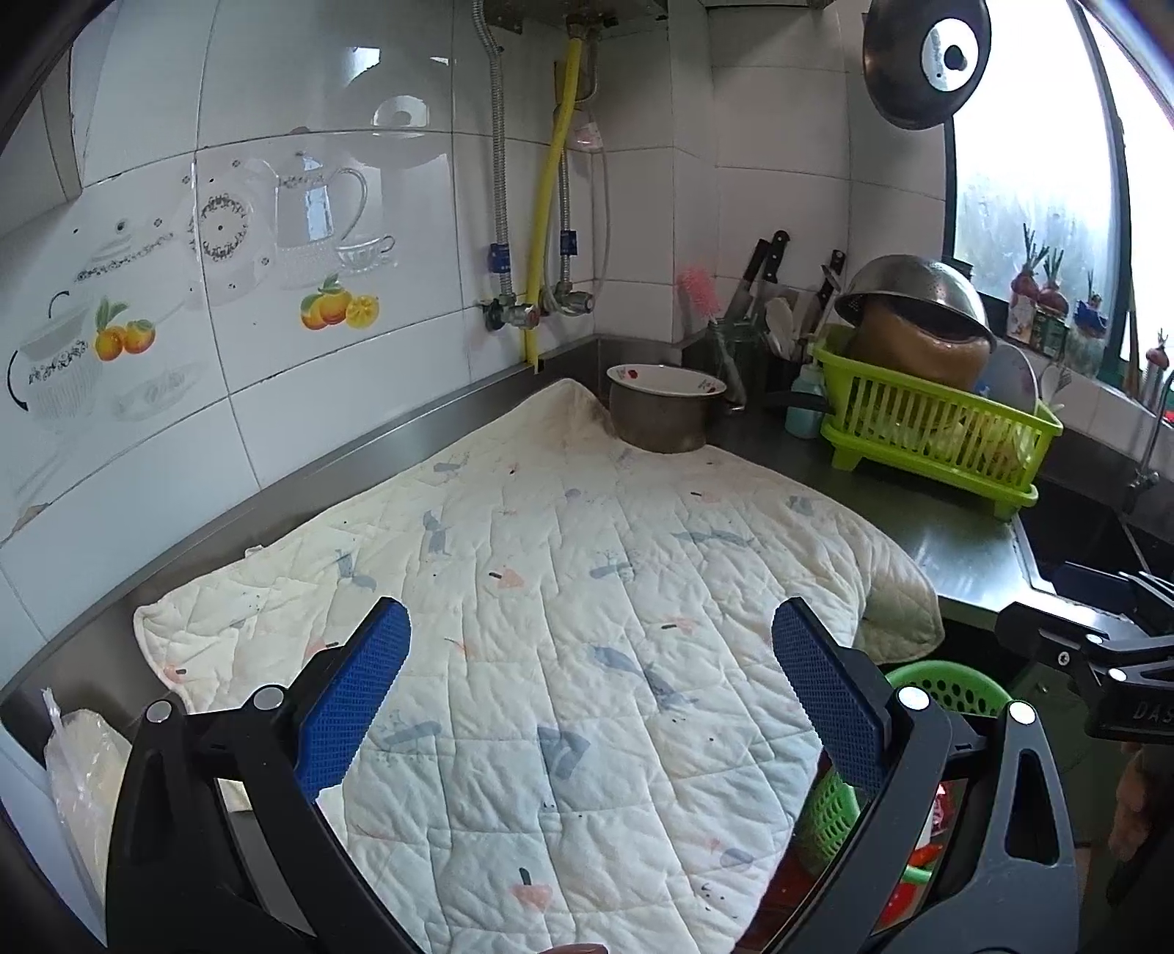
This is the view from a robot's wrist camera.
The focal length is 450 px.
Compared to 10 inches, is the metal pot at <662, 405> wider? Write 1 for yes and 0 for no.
0

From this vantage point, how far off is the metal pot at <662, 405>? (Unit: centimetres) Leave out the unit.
62.2

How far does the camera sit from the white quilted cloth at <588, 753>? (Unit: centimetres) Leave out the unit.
28.2

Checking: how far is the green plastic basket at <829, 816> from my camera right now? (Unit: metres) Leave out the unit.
0.290

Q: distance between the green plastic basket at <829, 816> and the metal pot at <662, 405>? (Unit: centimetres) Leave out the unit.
54.8

